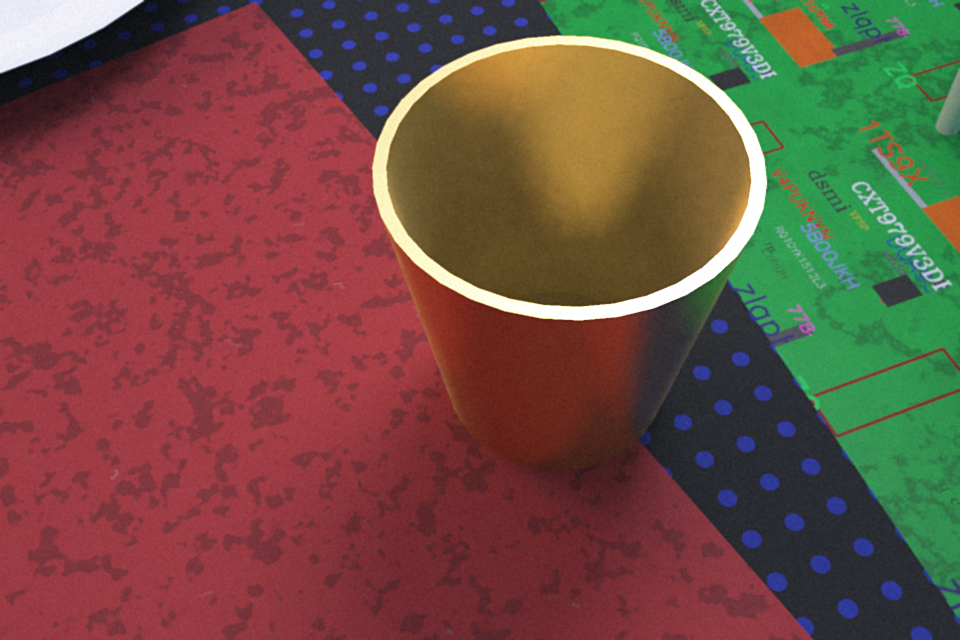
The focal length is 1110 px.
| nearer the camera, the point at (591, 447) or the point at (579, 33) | the point at (591, 447) |
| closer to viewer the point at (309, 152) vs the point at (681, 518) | the point at (681, 518) |
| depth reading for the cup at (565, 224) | 311 mm |
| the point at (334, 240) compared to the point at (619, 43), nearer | the point at (619, 43) |
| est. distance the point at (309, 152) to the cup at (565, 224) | 106 mm |
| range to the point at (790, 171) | 1352 mm |
